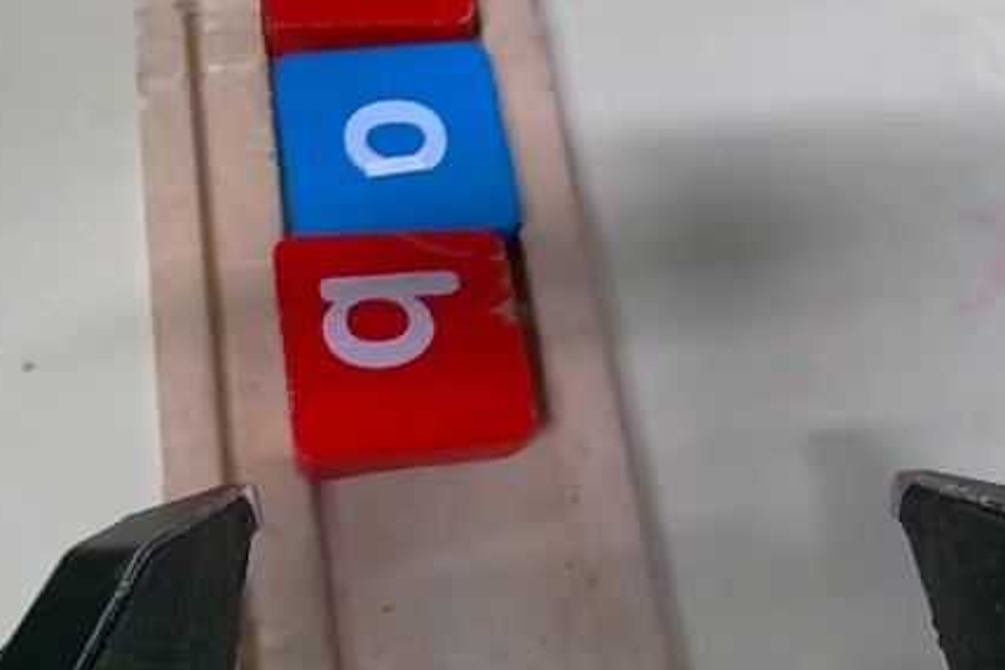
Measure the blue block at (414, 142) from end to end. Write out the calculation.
Real span ≈ 3.3 cm
Edge pixels: (280, 151), (504, 136)
Apparent span = √((504 - 280)² + (151 - 136)²) = 225 px
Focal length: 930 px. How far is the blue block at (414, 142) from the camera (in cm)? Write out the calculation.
Distance = focal length × real span / apparent span = 930 × 3.3 / 225 = 13.6 cm
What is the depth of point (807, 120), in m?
0.16
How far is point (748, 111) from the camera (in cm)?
16.1
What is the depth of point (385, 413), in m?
0.12
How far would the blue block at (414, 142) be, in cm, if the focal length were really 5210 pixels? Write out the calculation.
Distance = focal length × real span / apparent span = 5210 × 3.3 / 225 = 76.4 cm
